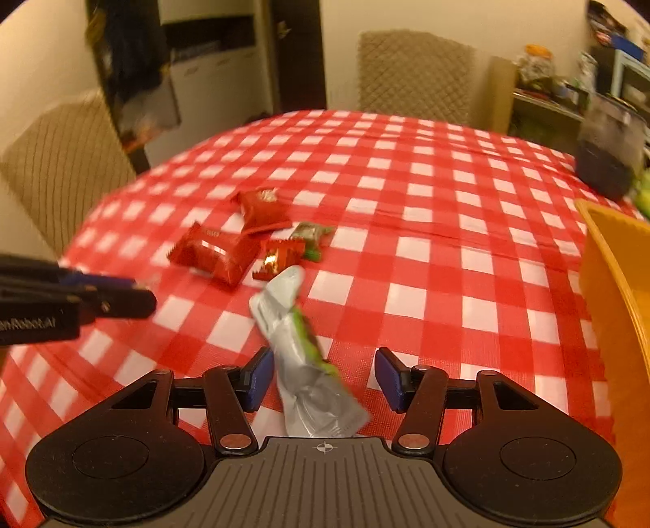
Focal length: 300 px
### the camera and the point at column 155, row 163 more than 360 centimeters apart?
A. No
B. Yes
A.

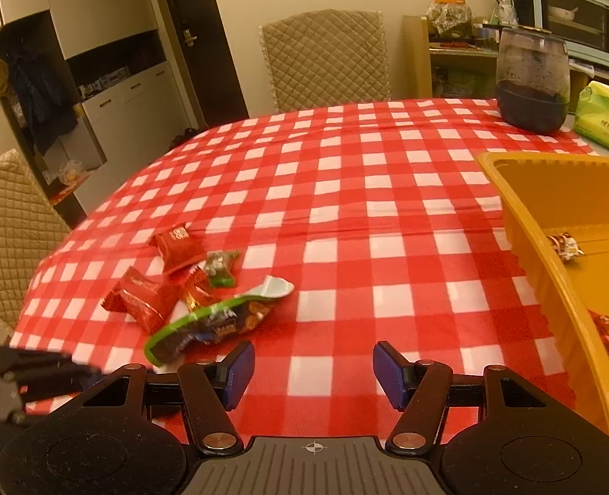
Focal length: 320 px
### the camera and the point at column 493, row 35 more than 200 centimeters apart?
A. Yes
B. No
B.

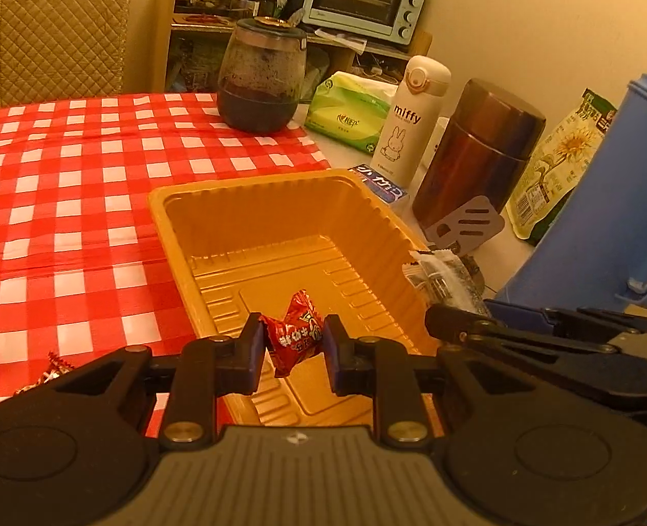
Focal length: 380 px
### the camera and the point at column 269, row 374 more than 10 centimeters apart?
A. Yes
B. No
A.

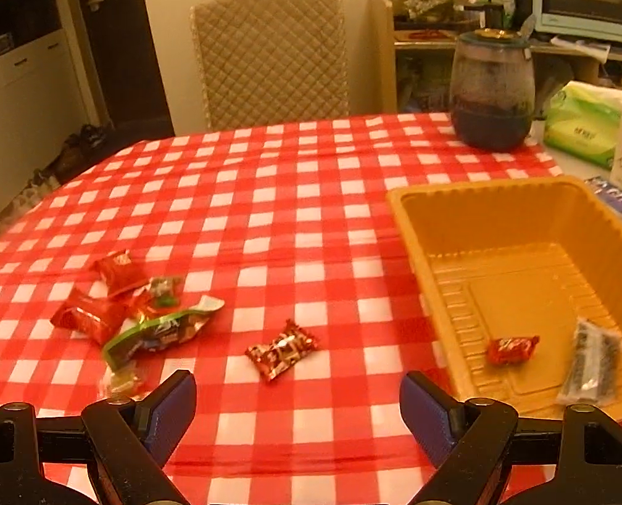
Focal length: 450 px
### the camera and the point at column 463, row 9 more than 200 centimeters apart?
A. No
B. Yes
A.

